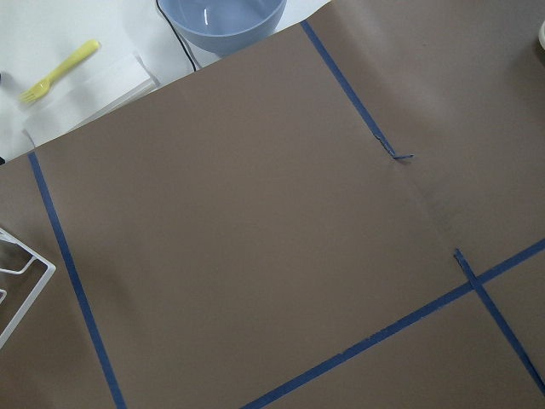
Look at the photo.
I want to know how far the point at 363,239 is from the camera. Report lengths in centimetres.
45.3 cm.
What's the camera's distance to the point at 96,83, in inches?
Its depth is about 25.1 in.
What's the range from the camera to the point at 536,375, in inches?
Somewhere near 15.9 in.
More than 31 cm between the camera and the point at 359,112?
yes
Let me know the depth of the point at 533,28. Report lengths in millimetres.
It's roughly 516 mm from the lens.
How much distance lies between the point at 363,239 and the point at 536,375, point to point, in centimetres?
Just about 22.1 cm.
